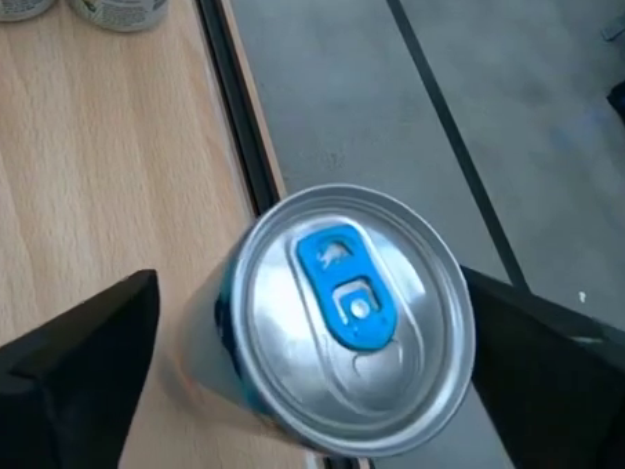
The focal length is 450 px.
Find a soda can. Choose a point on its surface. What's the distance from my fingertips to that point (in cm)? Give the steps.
Where the fingertips would meet: at (303, 295), depth ≈ 10.9 cm
Soda can: at (320, 353), depth ≈ 7.7 cm
Forward = object depth - fingertip depth = 7.7 - 10.9 = -3.2 cm
Right of the fingertips ≈ 0.0 cm
Down from the fingertips ≈ 0.5 cm
Total distance = sqrt(forward^2 + right^2 + down^2) = sqrt((-3.2)^2 + 0.0^2 + 0.5^2) = 3.2 cm
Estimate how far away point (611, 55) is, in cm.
230.6
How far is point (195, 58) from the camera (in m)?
0.26
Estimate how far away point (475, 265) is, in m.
1.54
